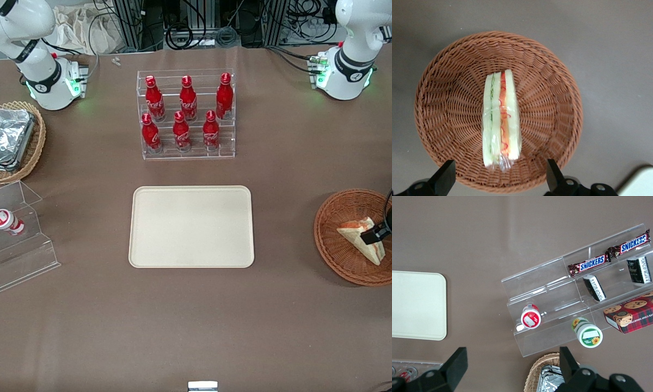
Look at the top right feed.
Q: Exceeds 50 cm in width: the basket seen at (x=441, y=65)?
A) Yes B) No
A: B
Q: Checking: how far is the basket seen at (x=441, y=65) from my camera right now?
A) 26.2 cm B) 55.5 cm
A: A
